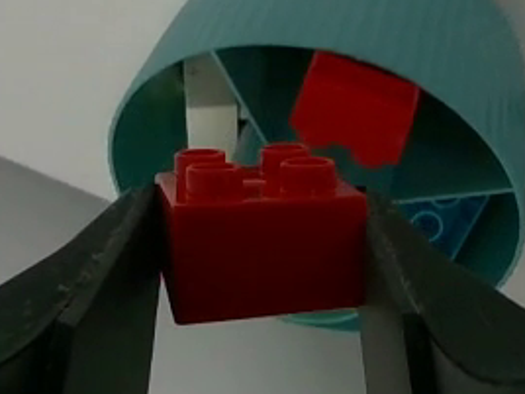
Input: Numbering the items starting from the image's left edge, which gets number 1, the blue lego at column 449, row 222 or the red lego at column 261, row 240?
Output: The red lego
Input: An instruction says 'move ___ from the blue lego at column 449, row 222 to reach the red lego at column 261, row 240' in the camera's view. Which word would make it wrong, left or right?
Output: Right
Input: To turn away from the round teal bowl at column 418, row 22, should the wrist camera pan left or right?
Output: Left
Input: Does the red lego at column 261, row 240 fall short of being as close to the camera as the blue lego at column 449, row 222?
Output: No
